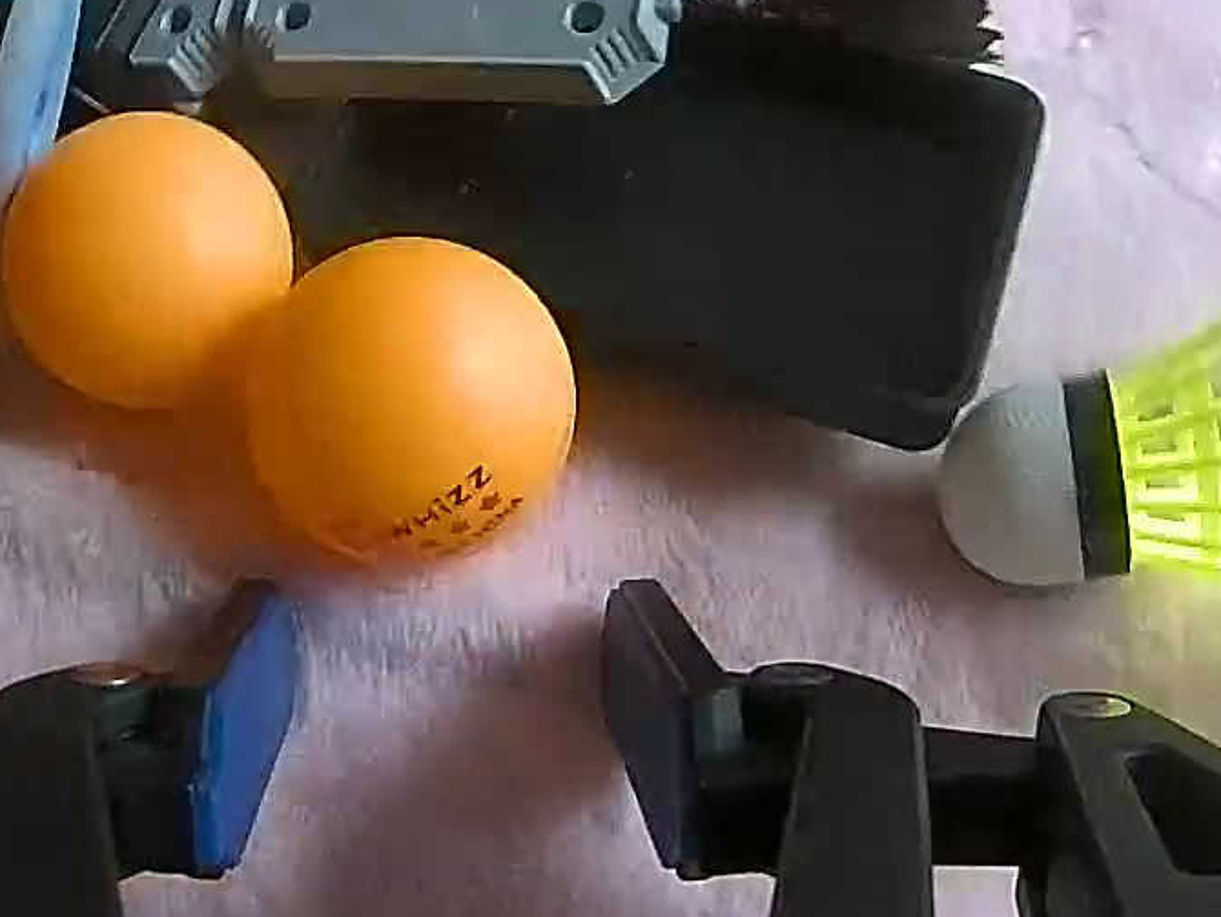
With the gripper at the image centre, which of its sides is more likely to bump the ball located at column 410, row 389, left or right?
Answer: left
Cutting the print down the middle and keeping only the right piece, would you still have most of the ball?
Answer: no
